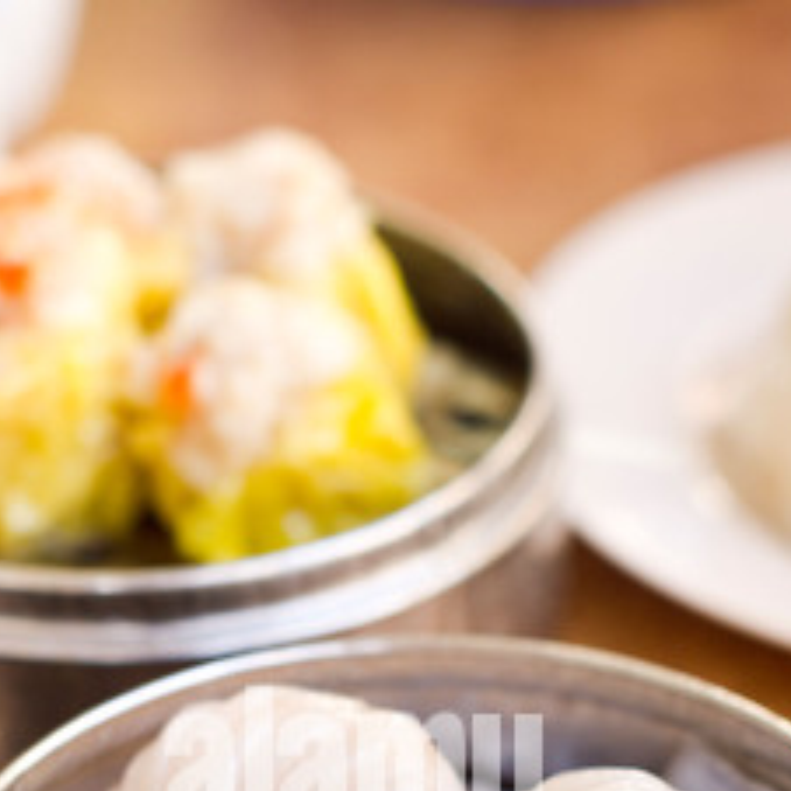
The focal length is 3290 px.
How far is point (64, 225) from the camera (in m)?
0.54
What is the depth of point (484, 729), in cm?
46.8
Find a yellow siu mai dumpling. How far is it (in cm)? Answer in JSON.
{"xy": [271, 425], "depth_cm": 51.3}
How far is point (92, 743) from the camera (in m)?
0.45
